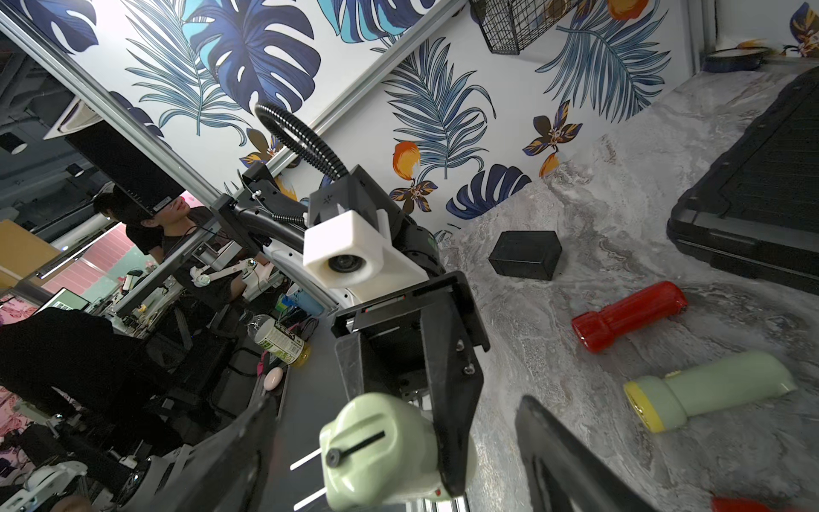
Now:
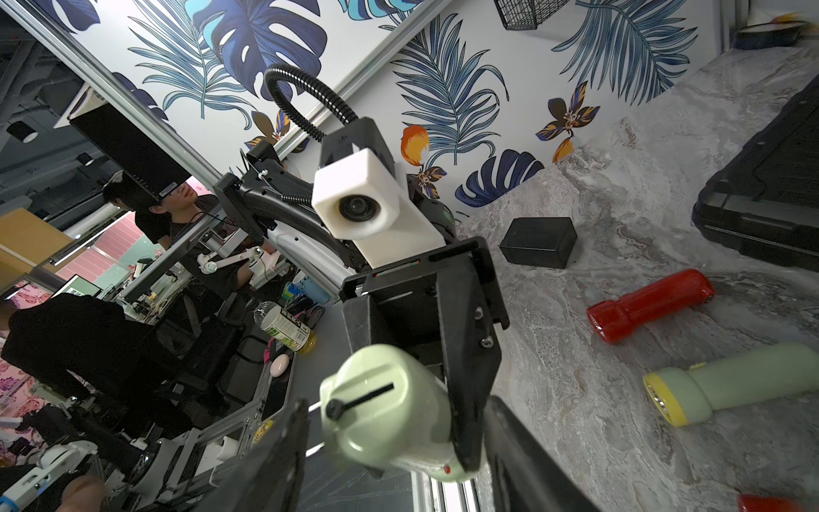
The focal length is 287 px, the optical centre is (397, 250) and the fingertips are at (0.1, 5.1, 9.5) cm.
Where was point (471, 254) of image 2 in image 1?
[451, 288]
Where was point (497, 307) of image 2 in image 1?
[478, 334]
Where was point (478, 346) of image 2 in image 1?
[462, 374]
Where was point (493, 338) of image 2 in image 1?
[474, 365]
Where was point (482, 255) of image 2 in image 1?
[461, 289]
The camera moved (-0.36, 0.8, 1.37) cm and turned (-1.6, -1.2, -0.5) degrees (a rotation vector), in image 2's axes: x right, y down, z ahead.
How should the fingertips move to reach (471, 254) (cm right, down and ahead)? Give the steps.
Same point in image 1: (451, 288)
Lens distortion: small, but non-square pixels can throw off triangulation
Depth by eye ≈ 16.8 cm
Right of the camera = (x - centre x) × depth / focal length = (471 - 397) × 16.8 / 287 = 4.3 cm
Down from the camera = (y - centre y) × depth / focal length = (254 - 250) × 16.8 / 287 = 0.2 cm
From the fingertips = (right, down, depth) - fingertips = (4.3, 0.2, 16.8) - (0.1, 5.1, 9.5) = (4.2, -4.9, 7.3) cm
Would the fingertips close on that exact spot? no
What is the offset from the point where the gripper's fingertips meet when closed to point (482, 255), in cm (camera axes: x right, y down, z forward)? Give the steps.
Same point in image 1: (461, 289)
Lens distortion: small, but non-square pixels can throw off triangulation
Depth by eye ≈ 16.6 cm
Right of the camera = (x - centre x) × depth / focal length = (482 - 397) × 16.6 / 287 = 4.9 cm
Down from the camera = (y - centre y) × depth / focal length = (255 - 250) × 16.6 / 287 = 0.3 cm
From the fingertips = (right, down, depth) - fingertips = (4.9, 0.3, 16.6) - (0.1, 5.1, 9.5) = (4.8, -4.8, 7.1) cm
Would the fingertips close on that exact spot? no
